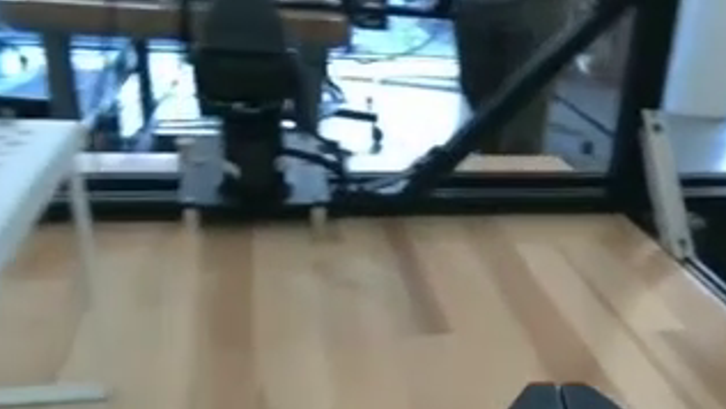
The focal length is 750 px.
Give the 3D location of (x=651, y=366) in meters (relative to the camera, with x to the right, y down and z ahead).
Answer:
(0.197, 0.110, 0.479)

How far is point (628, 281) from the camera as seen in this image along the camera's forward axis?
0.605 m

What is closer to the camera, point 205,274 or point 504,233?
point 205,274

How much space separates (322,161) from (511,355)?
1.002 feet

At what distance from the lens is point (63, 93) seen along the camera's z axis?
203.5 centimetres

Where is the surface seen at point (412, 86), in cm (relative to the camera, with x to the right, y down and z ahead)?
(27.1, -60.3, 395.3)

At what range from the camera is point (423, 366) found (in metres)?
0.481

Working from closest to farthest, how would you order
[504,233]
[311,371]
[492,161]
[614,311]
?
1. [311,371]
2. [614,311]
3. [504,233]
4. [492,161]

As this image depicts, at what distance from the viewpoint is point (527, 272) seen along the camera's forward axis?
61.6 centimetres

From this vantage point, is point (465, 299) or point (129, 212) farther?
point (129, 212)

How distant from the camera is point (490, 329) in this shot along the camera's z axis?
52.7 centimetres

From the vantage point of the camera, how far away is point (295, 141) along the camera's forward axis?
0.735 meters

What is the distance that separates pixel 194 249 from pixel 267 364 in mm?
191

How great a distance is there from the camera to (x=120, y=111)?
285.8 centimetres

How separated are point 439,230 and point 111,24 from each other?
1.560m

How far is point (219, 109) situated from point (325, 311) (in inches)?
8.53

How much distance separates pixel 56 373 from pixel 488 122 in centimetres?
42.1

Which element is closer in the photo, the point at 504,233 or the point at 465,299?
the point at 465,299

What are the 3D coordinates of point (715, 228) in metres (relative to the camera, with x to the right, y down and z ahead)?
(0.384, 0.024, 0.763)

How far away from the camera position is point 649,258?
25.48 inches

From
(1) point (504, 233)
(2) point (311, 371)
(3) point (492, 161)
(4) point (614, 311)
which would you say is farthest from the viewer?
(3) point (492, 161)

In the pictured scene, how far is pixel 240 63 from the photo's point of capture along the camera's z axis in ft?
2.141

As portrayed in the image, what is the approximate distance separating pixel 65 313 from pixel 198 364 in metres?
0.118
